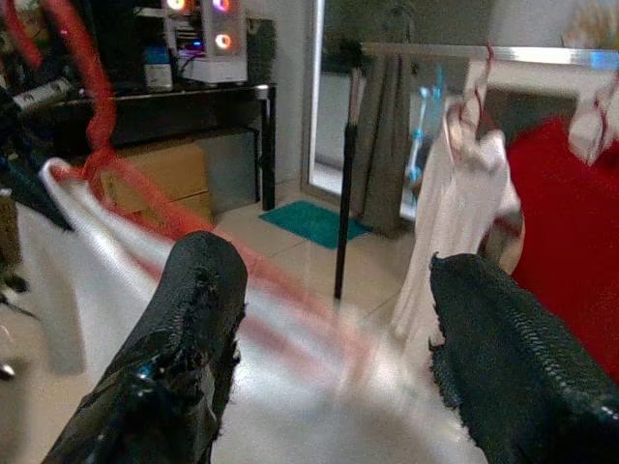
Work out how far point 460,405 is from the camera's viewpoint.
8.3 cm
depth of point 495,141
61.8 cm
Can you tell how far point 472,233 is from the camera?
67.1 cm
For this image, determine the depth of point 189,351.
6.1 cm
For point 436,197 and point 236,275, how much farther from the camera is the first?
72.6 cm
What's the depth of point 521,196 in this frame?
70.2 cm
Work out how far point 521,196 is from point 472,233.
12.6 cm
